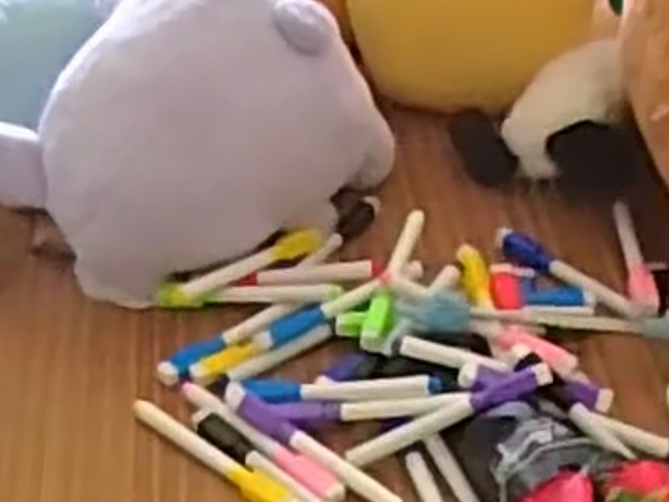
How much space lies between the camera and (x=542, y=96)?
2.782ft

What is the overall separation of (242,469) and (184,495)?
0.033 meters

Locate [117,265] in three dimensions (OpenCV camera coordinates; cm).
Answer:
(-12.4, 0.8, 74.7)

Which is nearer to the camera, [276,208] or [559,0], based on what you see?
[276,208]

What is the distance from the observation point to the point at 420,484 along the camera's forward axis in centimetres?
65.5

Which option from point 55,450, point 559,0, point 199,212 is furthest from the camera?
point 559,0

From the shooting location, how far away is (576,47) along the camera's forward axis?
878mm

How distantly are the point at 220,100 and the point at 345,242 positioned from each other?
132mm

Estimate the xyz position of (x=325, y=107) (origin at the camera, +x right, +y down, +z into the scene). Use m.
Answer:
(-0.006, -0.082, 0.775)

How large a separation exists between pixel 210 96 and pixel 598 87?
0.251 meters

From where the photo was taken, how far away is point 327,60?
0.767 m

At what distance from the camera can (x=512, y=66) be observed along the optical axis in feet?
2.937

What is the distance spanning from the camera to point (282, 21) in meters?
0.752

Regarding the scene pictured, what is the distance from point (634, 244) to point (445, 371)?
0.171 metres

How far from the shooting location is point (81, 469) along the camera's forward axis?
66.6 centimetres

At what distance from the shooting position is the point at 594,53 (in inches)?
33.75

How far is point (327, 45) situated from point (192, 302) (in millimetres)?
165

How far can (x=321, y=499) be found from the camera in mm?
644

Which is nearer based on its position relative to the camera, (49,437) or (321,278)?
(49,437)

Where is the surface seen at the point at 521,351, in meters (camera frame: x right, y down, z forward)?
(0.094, 0.051, 0.679)

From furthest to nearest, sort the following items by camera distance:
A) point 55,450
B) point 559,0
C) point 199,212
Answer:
point 559,0
point 199,212
point 55,450

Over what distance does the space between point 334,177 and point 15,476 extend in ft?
0.876
